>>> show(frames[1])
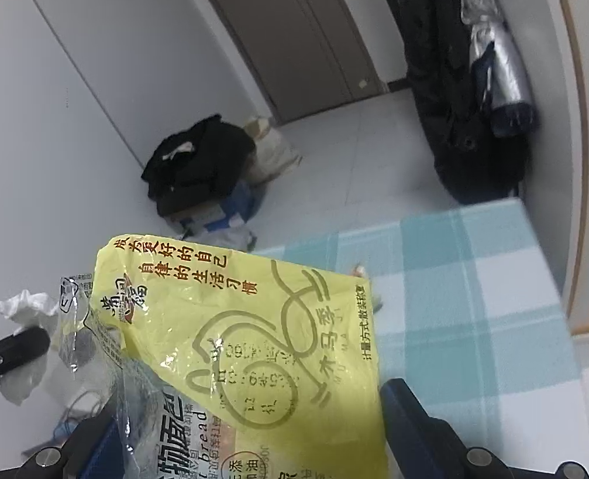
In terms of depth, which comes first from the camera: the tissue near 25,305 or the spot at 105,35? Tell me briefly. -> The tissue near 25,305 is in front.
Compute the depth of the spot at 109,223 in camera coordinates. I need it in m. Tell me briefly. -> Its depth is about 1.20 m.
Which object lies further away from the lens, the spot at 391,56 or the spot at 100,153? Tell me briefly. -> the spot at 391,56
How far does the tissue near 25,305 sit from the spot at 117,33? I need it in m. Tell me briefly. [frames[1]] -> Estimated: 1.76 m.
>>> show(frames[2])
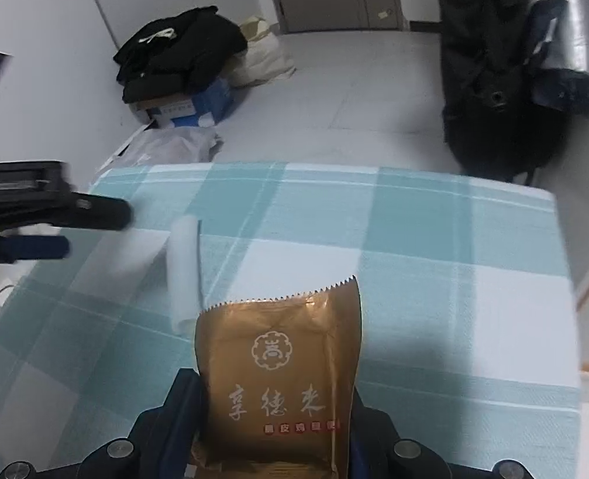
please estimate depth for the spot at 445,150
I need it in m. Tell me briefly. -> The depth is 1.00 m.
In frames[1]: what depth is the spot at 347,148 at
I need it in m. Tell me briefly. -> 1.79 m, roughly.
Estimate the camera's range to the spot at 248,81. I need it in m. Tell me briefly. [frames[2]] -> The spot at 248,81 sits about 1.52 m away.
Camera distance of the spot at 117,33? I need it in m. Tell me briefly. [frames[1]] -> It's 1.40 m away.
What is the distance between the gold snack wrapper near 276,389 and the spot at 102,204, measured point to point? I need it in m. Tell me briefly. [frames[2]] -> They're about 0.13 m apart.
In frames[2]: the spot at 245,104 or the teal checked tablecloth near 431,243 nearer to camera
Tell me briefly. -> The teal checked tablecloth near 431,243 is in front.
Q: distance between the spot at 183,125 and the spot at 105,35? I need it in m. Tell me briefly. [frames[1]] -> ~0.64 m
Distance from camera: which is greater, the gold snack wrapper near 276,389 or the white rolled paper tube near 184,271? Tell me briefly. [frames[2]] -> The white rolled paper tube lies farther out.
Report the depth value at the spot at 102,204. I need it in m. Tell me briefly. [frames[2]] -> I'd say 0.17 m.
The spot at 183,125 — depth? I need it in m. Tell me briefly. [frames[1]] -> Depth: 1.75 m.
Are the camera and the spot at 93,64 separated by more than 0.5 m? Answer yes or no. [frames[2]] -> yes
